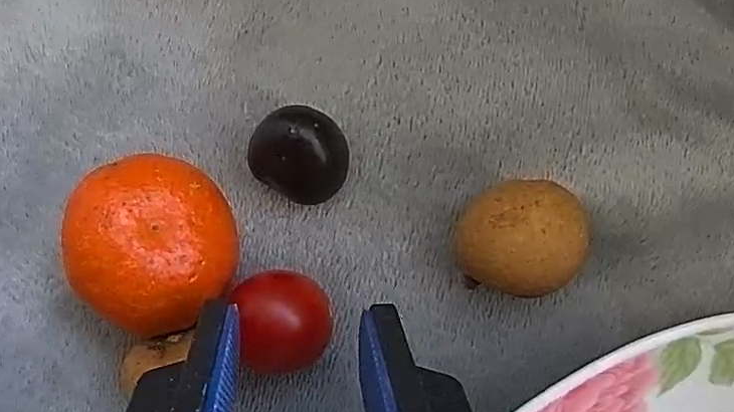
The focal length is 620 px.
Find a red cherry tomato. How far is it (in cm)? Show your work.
Pixel: (284, 322)
Edges: (274, 270), (292, 371)
Size in pixels = sqrt((292 - 274)^2 + (371 - 270)^2) = 103 px
Real size ≈ 2.3 cm
Distance = focal length * real size / size in pixels = 620 * 2.3 / 103 = 13.8 cm
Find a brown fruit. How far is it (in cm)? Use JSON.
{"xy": [522, 236], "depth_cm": 11.7}
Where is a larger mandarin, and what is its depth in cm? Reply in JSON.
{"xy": [150, 241], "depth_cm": 12.6}
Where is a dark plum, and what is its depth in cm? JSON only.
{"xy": [299, 154], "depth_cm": 13.6}
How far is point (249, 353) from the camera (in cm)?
13.2
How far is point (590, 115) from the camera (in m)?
0.141
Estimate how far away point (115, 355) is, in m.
0.152
